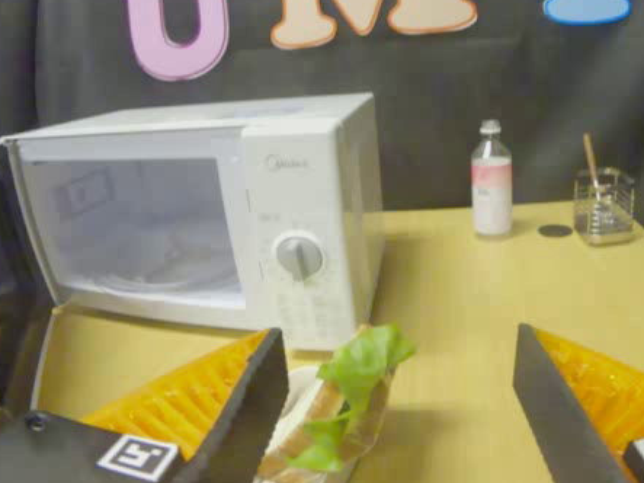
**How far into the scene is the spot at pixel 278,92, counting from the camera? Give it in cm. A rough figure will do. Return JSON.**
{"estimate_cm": 80}

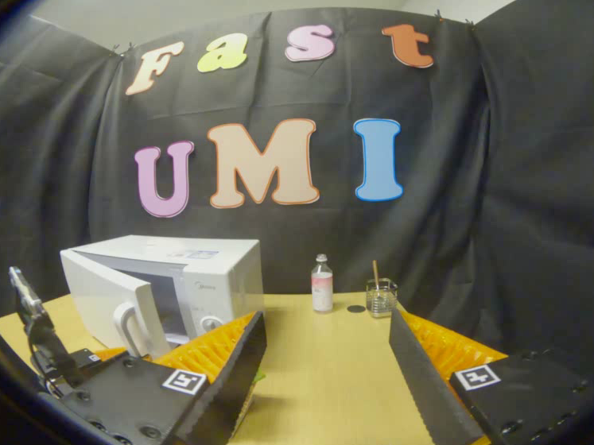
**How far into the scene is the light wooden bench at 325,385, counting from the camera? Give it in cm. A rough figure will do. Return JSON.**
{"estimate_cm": 37}

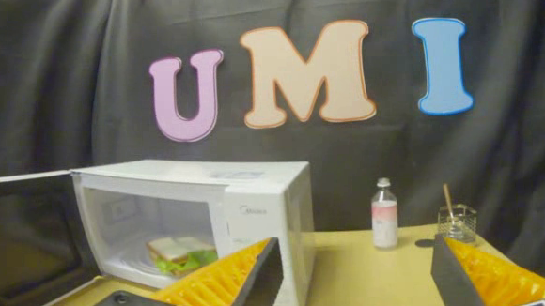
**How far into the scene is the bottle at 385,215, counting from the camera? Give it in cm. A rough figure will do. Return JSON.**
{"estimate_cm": 64}

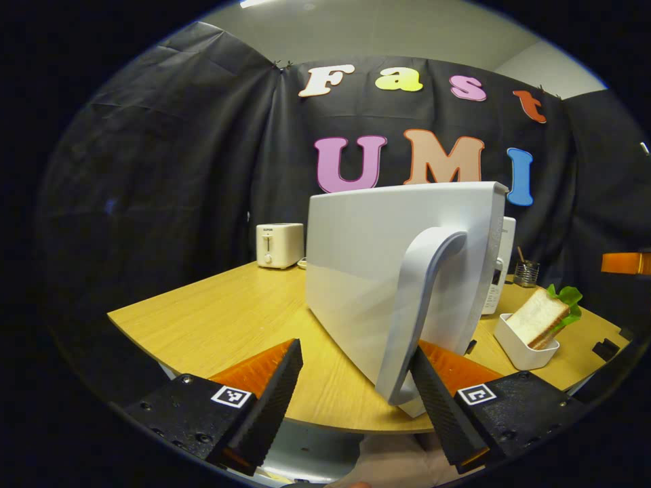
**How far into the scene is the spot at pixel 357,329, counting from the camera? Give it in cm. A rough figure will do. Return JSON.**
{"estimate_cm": 21}

